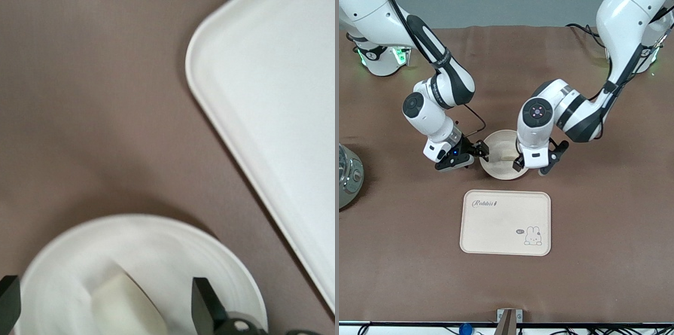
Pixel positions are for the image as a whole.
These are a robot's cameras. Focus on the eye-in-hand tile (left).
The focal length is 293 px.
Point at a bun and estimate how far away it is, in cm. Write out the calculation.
Position in the image: (103, 310)
Edges: (102, 334), (149, 301)
Apparent span = sqrt((149 - 102)**2 + (334 - 301)**2) = 57 px
Actual span ~ 5.2 cm
Depth = focal length * actual span / apparent span = 293 * 5.2 / 57 = 26.7 cm
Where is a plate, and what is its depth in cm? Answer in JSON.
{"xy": [55, 300], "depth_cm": 24.8}
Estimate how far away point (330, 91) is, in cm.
19.9
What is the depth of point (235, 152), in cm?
21.1
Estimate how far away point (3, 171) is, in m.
0.23
